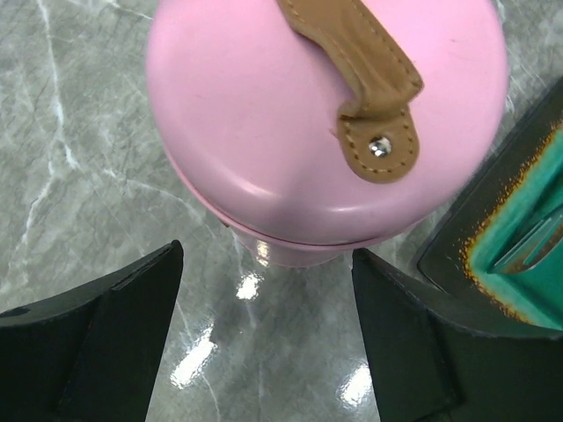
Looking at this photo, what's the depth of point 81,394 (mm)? 77 mm
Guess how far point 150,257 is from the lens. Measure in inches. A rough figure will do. 5 in
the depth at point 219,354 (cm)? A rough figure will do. 23 cm
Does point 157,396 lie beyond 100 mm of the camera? Yes
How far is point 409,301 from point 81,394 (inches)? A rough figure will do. 3 in
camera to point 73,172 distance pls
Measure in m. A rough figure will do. 0.25 m
